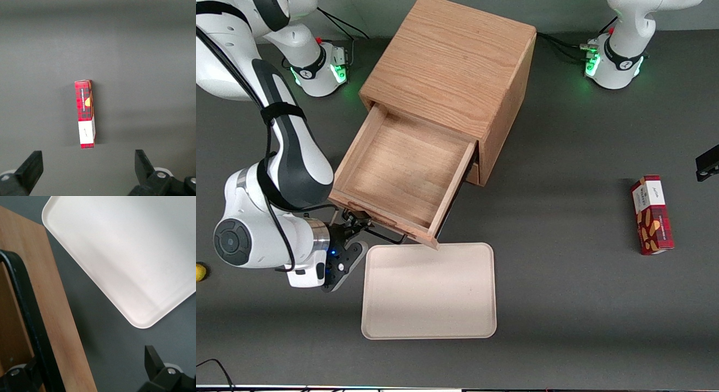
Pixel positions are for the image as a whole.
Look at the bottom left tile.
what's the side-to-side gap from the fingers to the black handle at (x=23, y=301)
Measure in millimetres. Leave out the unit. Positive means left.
+49
